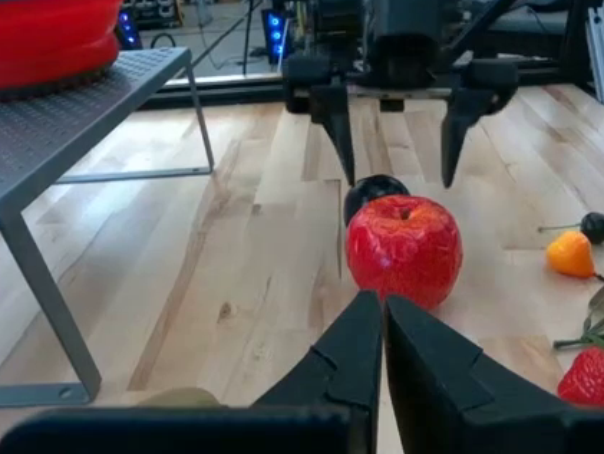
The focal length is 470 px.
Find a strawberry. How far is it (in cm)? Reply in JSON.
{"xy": [587, 388], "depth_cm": 24.2}
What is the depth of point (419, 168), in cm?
53.4
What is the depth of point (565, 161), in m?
0.520
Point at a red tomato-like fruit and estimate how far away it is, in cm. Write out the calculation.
Position in the image: (402, 232)
Opposite edges: (348, 234), (460, 262)
Span in pixels = sqrt((460 - 348)^2 + (262 - 234)^2) = 115 px
Actual span ≈ 7.7 cm
Depth = focal length * actual span / span in pixels = 470 * 7.7 / 115 = 31.5 cm
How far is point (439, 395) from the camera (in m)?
0.065
